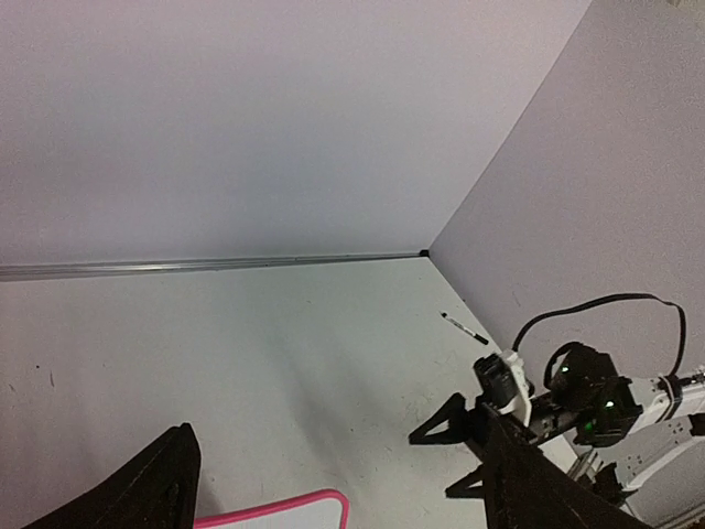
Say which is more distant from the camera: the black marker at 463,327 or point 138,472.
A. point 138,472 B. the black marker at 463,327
B
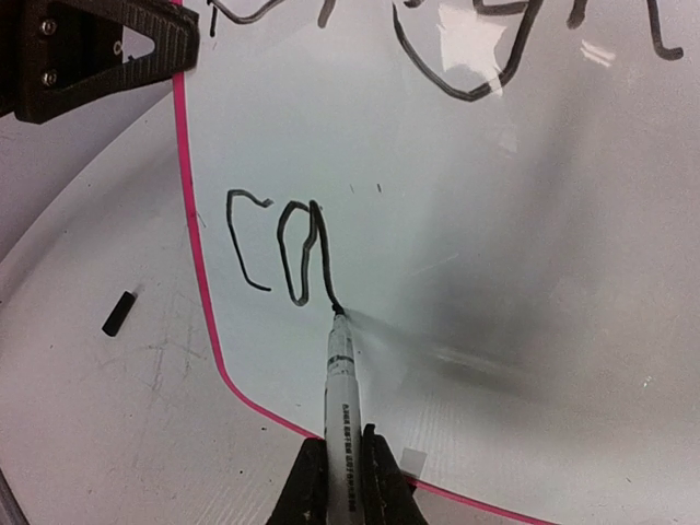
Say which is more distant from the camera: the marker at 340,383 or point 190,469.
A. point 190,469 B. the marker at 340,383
A
